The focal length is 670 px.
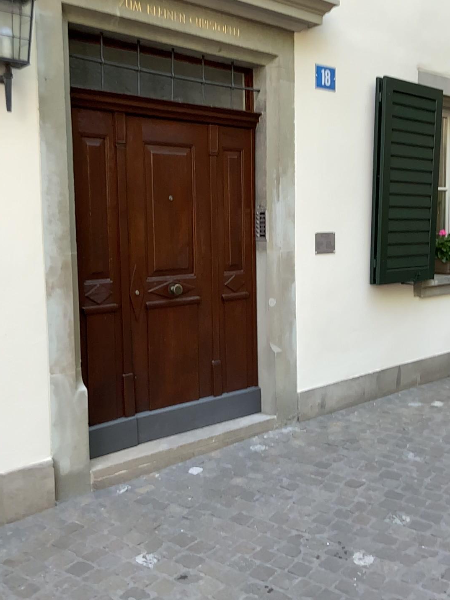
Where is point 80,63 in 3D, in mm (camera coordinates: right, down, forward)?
(-744, -1216, 3412)

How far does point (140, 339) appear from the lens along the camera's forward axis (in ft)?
12.8

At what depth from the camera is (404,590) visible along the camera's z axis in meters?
2.61

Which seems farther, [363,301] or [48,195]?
[363,301]

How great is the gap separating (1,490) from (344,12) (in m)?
3.74

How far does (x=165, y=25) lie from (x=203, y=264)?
1.41 m

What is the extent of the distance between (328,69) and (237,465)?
2.69m

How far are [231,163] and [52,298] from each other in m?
1.53

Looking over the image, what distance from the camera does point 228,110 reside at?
13.6 ft

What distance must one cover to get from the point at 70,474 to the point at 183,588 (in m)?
1.05

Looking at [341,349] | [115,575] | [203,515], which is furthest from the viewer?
[341,349]

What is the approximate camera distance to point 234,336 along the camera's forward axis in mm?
4374

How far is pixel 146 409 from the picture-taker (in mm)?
3974

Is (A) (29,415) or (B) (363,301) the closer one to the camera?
(A) (29,415)

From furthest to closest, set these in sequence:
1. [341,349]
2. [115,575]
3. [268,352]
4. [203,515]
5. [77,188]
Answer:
[341,349] → [268,352] → [77,188] → [203,515] → [115,575]

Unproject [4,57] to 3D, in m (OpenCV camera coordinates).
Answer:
(-0.99, -1.09, 3.00)

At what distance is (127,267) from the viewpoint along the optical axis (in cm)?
379

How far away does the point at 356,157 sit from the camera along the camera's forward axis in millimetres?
4801

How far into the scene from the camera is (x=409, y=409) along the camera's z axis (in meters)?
4.73

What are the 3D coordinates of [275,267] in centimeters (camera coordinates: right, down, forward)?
(33, -22, 442)

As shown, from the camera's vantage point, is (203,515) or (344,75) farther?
(344,75)

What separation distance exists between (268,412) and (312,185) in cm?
156

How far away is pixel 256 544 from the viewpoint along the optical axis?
2.96 meters
